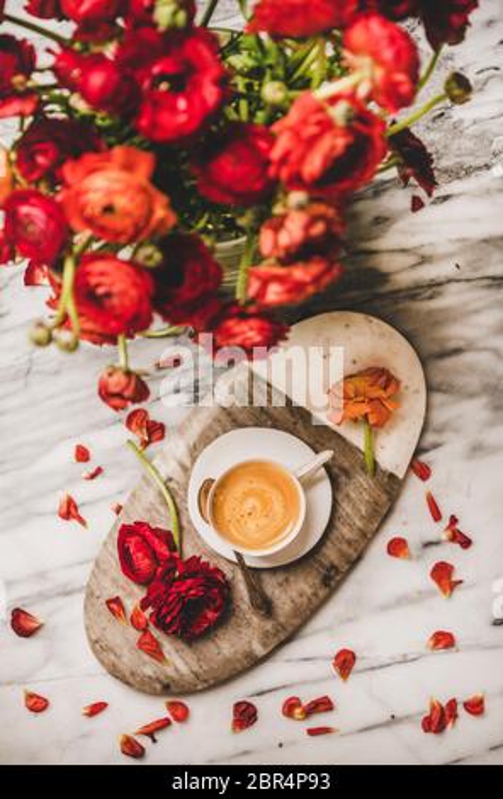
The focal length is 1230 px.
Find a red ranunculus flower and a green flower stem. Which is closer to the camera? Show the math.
Red ranunculus flower: at (174, 80), depth ≈ 78.6 cm
Green flower stem: at (163, 492), depth ≈ 108.7 cm
Compare the depths: 78.6 < 108.7
Closer to the camera: red ranunculus flower
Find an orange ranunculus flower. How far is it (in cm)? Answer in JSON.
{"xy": [116, 196], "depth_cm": 75.7}
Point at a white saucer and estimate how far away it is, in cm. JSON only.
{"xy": [267, 451], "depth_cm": 108.0}
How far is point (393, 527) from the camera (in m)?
1.109
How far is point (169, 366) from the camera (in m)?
1.142
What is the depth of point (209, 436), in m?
1.092
